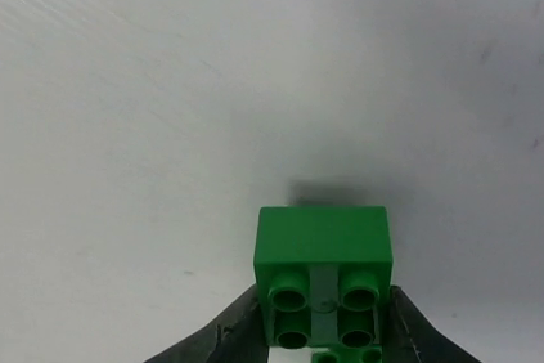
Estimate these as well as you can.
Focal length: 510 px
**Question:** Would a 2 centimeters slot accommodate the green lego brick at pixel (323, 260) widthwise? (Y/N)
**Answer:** N

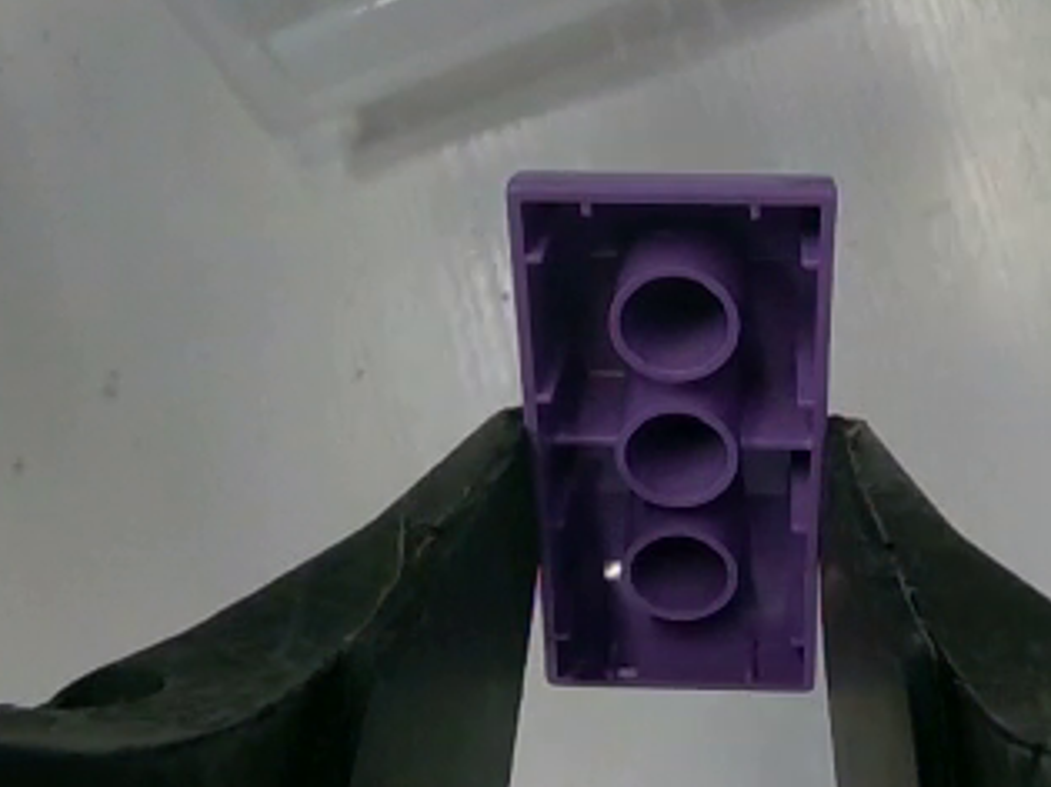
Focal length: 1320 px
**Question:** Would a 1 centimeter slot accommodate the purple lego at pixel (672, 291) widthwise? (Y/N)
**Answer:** N

